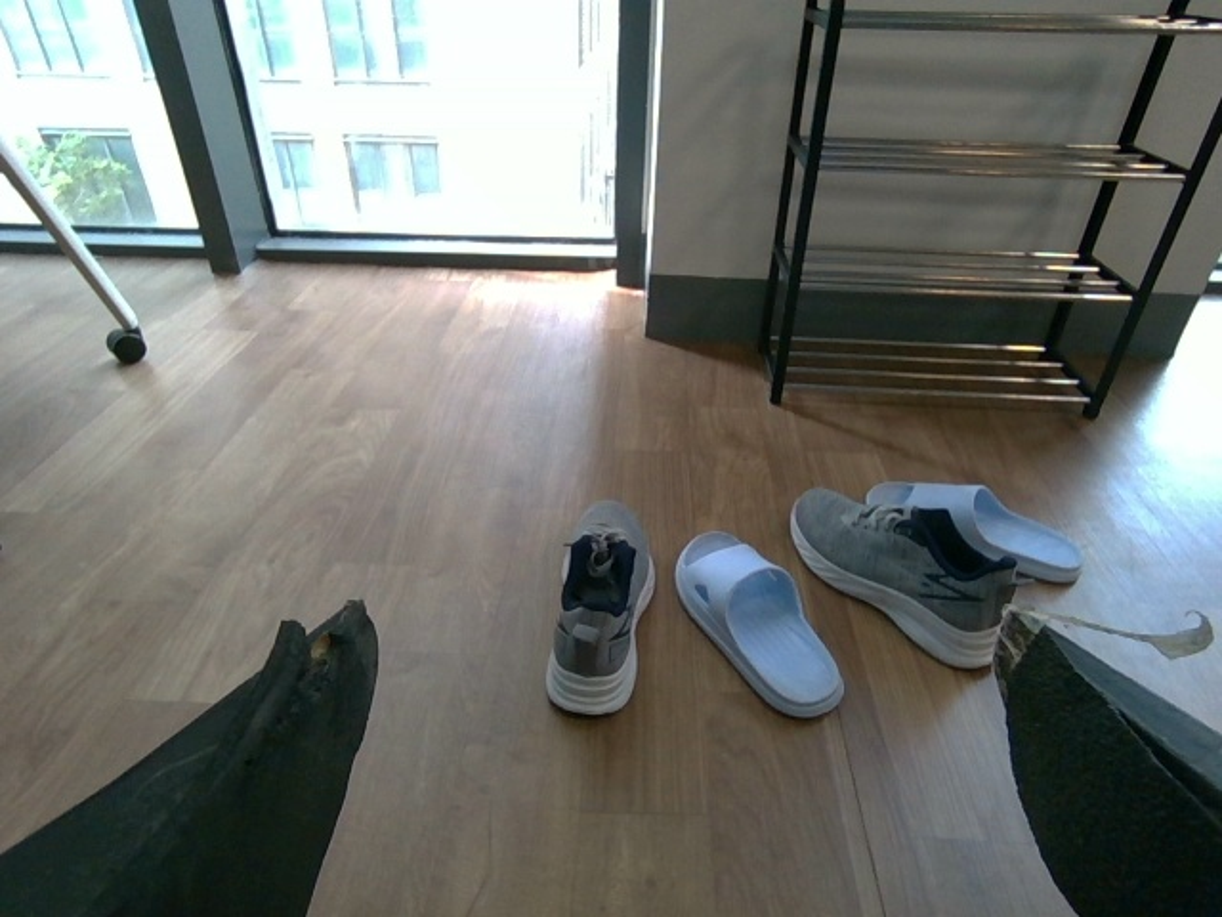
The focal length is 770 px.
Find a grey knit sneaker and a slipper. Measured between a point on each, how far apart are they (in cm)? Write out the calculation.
Grey knit sneaker: at (905, 562), depth ≈ 77.1 cm
Slipper: at (739, 597), depth ≈ 75.6 cm
Gap across the image ≈ 17.4 cm
Depth gap = 77.1 - 75.6 = 1.5 cm
Total distance = √(gap across the image² + depth gap²) = √(17.4² + 1.5²) = 17.5 cm
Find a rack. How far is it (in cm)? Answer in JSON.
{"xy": [1066, 277], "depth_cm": 119.6}
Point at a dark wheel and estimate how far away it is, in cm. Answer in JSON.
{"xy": [128, 348], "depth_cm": 134.9}
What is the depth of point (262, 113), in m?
1.706
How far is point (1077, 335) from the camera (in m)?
1.248
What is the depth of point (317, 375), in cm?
129.1
